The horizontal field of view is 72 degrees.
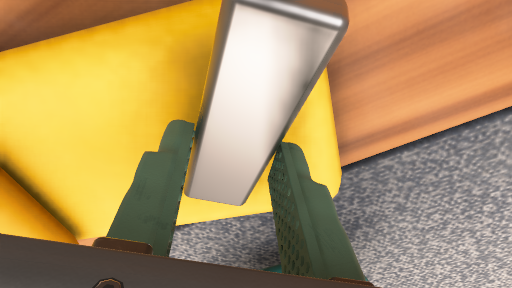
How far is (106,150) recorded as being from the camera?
187mm

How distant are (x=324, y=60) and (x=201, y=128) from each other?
0.056 metres

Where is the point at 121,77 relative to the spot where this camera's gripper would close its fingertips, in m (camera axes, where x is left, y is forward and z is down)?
(0.050, 0.005, -0.033)

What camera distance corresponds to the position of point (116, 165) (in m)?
0.195

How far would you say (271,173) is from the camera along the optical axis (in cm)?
15.2

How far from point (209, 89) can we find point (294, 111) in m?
0.030

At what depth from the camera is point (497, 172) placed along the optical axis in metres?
0.245

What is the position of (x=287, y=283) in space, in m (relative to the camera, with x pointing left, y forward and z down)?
(-0.006, 0.065, 0.026)

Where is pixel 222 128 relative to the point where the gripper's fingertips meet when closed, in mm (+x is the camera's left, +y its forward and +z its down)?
(3, -18, -9)

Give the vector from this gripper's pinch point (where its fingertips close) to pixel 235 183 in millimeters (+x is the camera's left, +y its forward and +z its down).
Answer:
(0, 20, 16)

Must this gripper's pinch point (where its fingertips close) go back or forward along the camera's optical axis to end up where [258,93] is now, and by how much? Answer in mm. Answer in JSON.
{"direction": "back", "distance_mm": 36}

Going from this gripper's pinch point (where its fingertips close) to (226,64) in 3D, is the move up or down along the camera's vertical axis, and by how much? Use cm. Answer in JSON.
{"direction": "up", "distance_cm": 2.7}

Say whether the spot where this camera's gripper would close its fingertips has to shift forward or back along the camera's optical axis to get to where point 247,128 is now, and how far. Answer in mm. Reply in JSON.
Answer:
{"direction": "back", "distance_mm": 19}

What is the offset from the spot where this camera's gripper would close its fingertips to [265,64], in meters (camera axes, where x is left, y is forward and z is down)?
(-0.013, -0.047, -0.027)

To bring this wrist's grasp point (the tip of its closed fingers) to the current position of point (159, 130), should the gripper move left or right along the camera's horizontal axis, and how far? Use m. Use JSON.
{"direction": "left", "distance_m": 0.038}

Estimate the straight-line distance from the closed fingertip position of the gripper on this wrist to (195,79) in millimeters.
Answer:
36

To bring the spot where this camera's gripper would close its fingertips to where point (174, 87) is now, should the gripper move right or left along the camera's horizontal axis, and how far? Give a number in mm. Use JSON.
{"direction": "left", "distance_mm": 27}

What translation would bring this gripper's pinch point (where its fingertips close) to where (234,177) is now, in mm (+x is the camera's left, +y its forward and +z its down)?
(0, 15, 13)

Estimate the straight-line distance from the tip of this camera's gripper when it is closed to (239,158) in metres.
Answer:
0.004

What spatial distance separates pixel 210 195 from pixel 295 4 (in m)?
0.119
